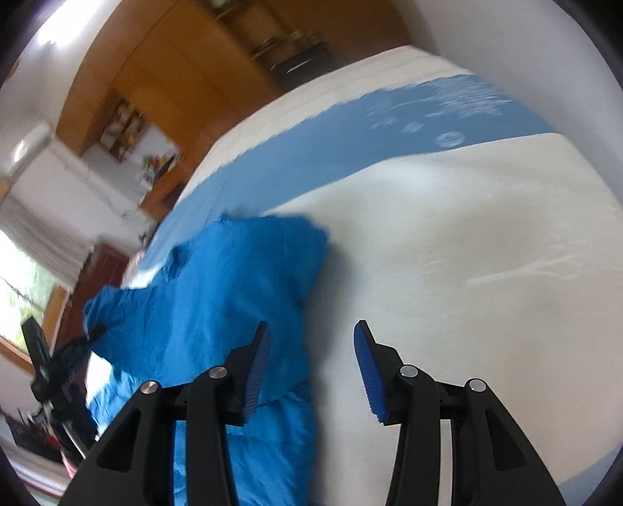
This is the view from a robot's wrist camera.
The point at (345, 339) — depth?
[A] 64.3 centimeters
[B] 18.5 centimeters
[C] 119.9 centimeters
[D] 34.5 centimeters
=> B
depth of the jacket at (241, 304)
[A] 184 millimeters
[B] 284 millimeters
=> A
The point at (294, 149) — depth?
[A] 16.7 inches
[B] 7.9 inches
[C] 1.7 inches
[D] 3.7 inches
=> A
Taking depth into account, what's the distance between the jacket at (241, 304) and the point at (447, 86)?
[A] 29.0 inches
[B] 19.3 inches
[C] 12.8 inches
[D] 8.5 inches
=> B
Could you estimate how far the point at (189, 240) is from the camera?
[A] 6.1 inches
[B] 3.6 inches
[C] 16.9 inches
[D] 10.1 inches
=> C
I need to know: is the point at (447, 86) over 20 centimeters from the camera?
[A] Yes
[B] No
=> A
